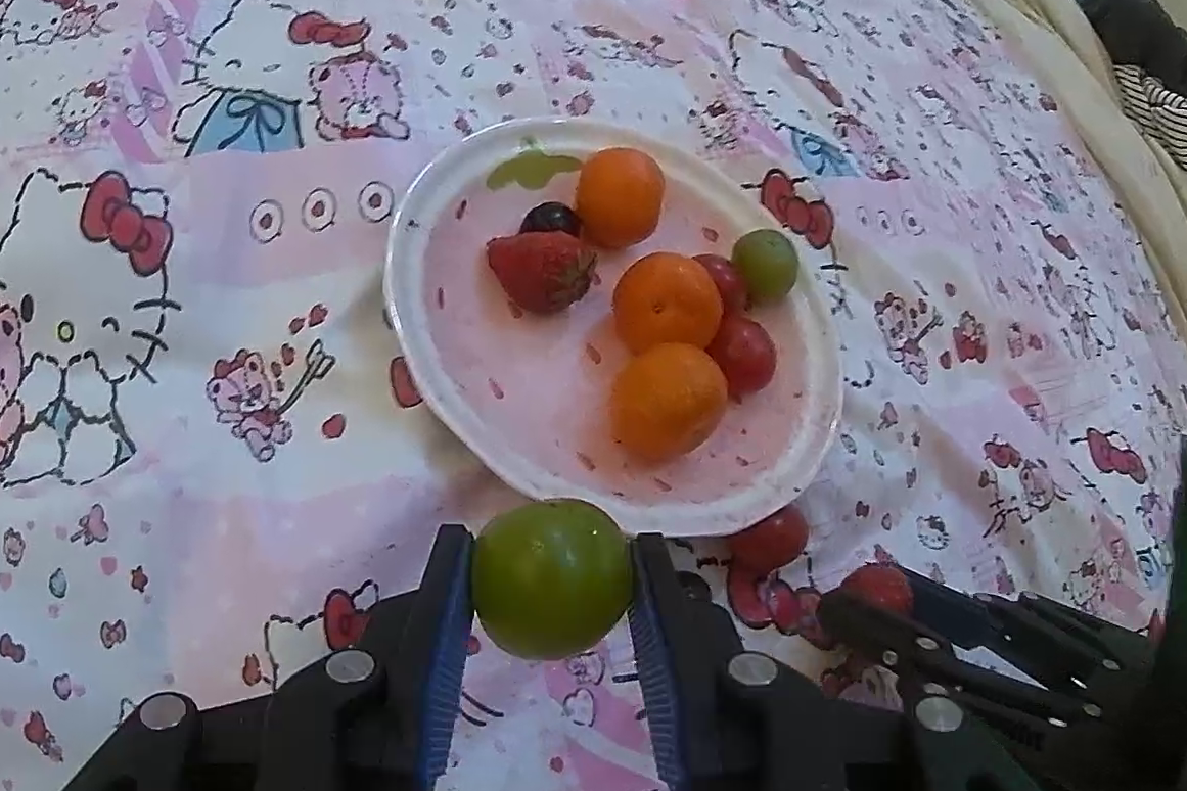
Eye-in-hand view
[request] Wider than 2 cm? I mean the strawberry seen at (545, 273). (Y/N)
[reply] Y
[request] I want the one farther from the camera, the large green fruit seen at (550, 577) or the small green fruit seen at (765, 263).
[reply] the small green fruit
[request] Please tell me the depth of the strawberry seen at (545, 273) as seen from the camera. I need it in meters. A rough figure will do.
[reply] 0.23 m
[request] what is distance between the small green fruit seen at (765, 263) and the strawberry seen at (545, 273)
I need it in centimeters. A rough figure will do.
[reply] 10 cm
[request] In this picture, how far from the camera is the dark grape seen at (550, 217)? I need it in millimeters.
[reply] 258 mm
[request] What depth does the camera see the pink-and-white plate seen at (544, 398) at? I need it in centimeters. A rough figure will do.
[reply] 24 cm
